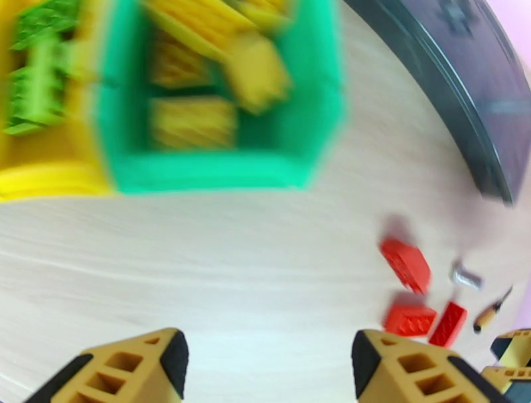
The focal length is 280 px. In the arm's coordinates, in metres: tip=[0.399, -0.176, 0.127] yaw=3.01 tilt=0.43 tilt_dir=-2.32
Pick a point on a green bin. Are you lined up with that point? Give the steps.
Green bin: at (219, 177)
Going straight down, the gripper lands at: (227, 252)
Offset right in the picture ≈ -0.008 m
Offset up in the picture ≈ 0.055 m
Picture right, in the arm's axes = (cos(yaw), sin(yaw)) = (cos(3.01), sin(3.01)) = (-0.991, 0.131)
Picture up, in the arm's axes = (-sin(yaw), cos(yaw)) = (-0.131, -0.991)
Move = offset right × picture right + offset up × picture up = -0.008 × (-0.991, 0.131) + 0.055 × (-0.131, -0.991) = (0.001, -0.056) m
New position = tip + move = (0.399, -0.176) + (0.001, -0.056) = (0.400, -0.232) m
Length of the move = √(0.001² + (-0.056)²) = 0.056 m
Lined up (within 0.02 m)? 0.056 ≥ 0.02, so no
